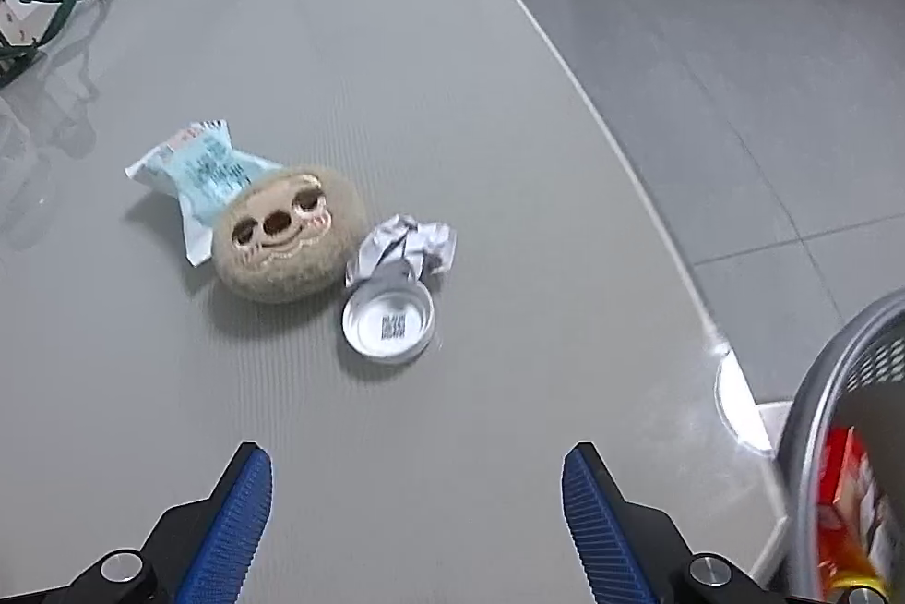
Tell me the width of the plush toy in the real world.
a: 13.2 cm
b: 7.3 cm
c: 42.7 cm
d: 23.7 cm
b
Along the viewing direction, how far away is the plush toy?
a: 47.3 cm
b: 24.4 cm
b
